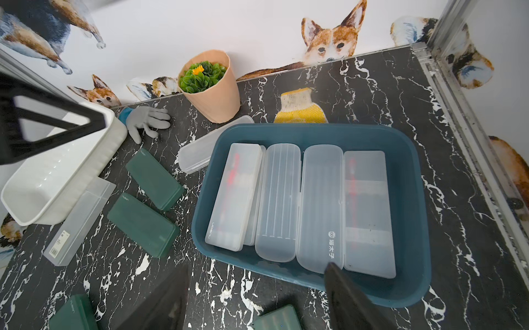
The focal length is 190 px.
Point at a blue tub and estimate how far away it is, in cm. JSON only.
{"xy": [395, 292], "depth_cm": 24.3}
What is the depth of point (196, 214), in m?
0.344
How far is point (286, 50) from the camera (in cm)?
52.7
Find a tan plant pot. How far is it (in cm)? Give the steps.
Pixel: (217, 102)
Opposite edges: (193, 104), (232, 69)
Apparent size = √((232 − 193)² + (104 − 69)²) = 52 px
Real size ≈ 12.0 cm
Distance = focal length × real size / apparent size = 190 × 12.0 / 52 = 43.8 cm
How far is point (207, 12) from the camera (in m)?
0.463
